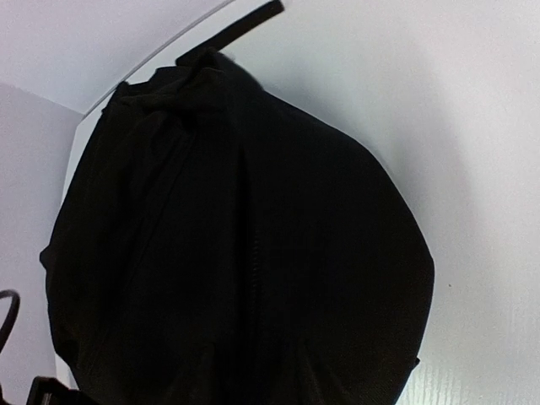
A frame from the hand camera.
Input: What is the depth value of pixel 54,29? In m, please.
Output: 0.387 m
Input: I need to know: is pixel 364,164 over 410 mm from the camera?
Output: No
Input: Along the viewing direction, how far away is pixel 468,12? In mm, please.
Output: 166 mm
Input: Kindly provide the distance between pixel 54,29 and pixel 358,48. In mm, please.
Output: 549 mm
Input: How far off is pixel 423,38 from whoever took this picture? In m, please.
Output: 0.189 m
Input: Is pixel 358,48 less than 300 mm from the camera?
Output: Yes
